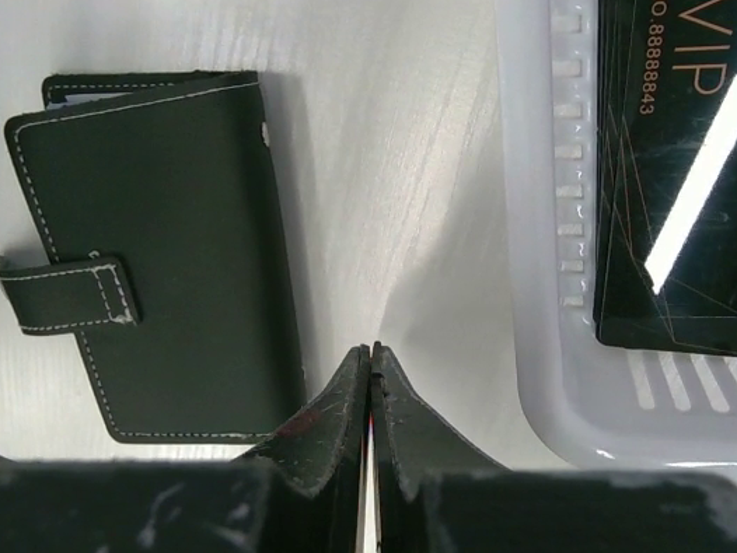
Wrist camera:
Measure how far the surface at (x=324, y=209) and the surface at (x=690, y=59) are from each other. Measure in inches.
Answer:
3.7 inches
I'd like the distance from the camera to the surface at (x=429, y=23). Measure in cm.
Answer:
13.4 centimetres
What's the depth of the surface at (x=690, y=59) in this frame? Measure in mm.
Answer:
110 millimetres
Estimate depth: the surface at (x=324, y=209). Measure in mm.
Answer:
157 millimetres
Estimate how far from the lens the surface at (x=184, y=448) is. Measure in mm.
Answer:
191 millimetres
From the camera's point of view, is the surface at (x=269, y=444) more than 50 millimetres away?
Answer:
Yes
